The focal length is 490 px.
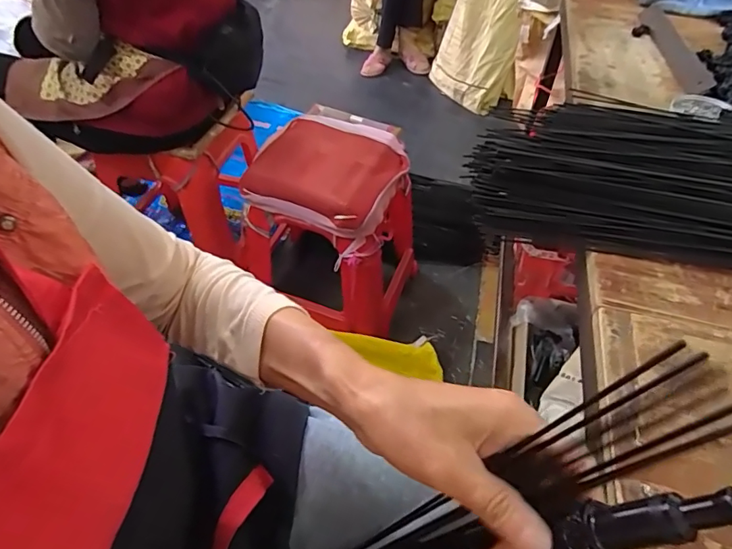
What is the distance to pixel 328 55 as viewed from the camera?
234.1 centimetres

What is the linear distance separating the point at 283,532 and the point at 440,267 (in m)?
1.08

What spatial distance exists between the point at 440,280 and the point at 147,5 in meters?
0.98

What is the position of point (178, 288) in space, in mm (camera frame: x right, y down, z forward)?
(-149, 11, 391)

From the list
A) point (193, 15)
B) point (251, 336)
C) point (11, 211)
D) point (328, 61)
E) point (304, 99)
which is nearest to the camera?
point (11, 211)

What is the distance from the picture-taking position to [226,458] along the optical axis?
0.44m

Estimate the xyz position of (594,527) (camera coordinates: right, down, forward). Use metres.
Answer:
(0.101, 0.112, 0.217)

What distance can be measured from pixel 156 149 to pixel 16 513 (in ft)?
3.10

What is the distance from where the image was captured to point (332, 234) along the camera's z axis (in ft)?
3.29

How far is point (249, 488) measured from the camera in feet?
1.36

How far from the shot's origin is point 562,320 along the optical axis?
110.4 centimetres

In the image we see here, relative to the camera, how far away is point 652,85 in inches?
29.43

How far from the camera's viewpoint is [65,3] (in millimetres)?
775

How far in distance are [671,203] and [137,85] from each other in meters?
0.89

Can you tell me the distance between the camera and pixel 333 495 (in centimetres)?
43.1

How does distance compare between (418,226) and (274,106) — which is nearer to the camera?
(418,226)

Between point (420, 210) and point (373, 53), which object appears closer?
point (420, 210)

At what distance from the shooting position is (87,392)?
0.23 m

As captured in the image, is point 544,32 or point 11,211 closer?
point 11,211

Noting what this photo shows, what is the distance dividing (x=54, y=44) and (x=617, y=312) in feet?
3.18

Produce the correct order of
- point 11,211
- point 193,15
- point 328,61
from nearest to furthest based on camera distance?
point 11,211, point 193,15, point 328,61

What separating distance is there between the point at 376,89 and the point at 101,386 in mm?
2009

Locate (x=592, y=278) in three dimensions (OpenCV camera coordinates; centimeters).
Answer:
(22.6, 0.4, 49.0)
